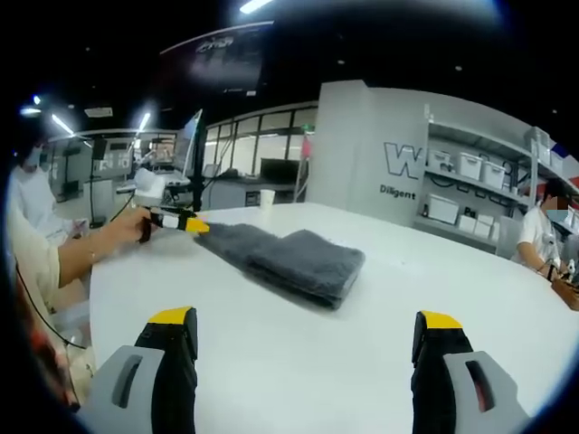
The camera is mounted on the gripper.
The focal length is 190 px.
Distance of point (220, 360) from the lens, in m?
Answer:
Approximately 0.148m.
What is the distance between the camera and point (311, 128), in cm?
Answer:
Looks like 353.1cm.
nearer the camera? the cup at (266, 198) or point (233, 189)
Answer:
The cup at (266, 198) sits closer.
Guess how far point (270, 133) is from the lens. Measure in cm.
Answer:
Around 418.1cm.
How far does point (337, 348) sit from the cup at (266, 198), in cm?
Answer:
My estimate is 75.7cm.
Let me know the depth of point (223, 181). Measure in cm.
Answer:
Maybe 248.5cm.
